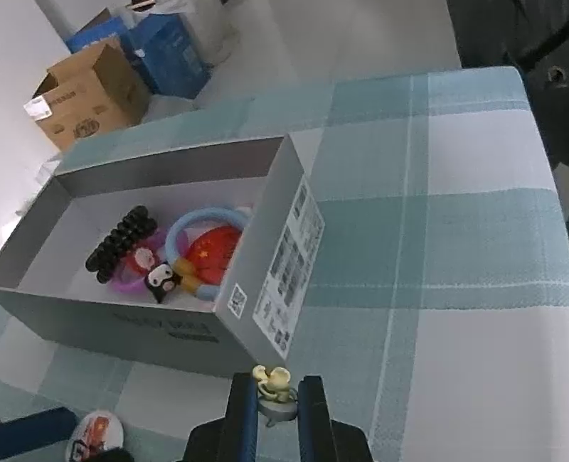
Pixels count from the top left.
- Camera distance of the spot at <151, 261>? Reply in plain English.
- Estimated at 25.0 centimeters.
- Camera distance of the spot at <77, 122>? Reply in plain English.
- Estimated at 103.6 centimeters.
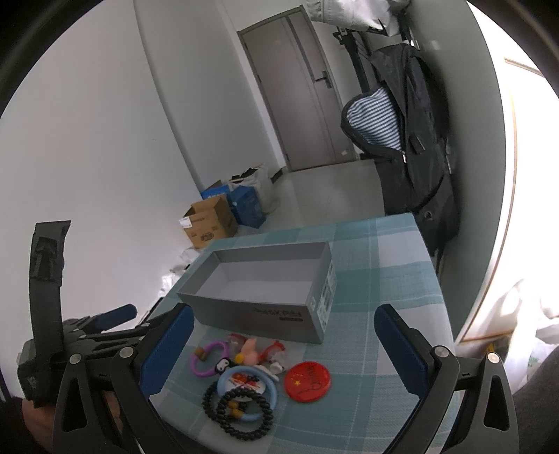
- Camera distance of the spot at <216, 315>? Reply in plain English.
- Estimated at 23.6 centimeters.
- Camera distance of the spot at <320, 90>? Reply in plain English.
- Estimated at 184.9 centimeters.
